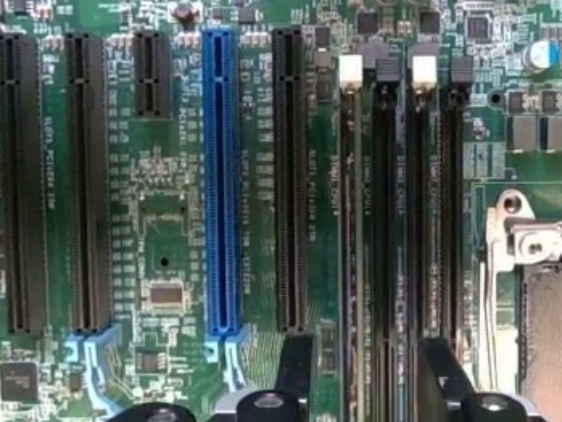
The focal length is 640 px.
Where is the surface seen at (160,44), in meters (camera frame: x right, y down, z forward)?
(-0.035, -0.049, 0.186)

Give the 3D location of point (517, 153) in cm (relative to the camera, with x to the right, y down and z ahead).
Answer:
(7.3, -1.8, 18.9)

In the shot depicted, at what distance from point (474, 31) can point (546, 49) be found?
22 millimetres

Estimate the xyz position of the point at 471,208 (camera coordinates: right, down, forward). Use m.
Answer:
(0.058, -0.001, 0.192)

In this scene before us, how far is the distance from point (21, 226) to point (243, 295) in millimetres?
70

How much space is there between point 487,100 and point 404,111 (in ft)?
0.085

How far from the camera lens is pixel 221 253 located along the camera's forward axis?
0.190 metres

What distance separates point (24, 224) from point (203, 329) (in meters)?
0.063

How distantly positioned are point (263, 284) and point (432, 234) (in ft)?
0.178

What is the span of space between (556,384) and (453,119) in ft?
0.289

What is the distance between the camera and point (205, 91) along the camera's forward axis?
18.6 centimetres

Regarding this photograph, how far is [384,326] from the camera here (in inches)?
7.66

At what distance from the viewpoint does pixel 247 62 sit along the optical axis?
0.193 metres

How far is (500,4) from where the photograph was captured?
0.185m

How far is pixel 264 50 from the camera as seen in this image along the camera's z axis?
0.192m

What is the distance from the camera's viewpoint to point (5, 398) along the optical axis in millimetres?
207

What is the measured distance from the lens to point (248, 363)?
0.202 metres

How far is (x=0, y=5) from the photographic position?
193 mm
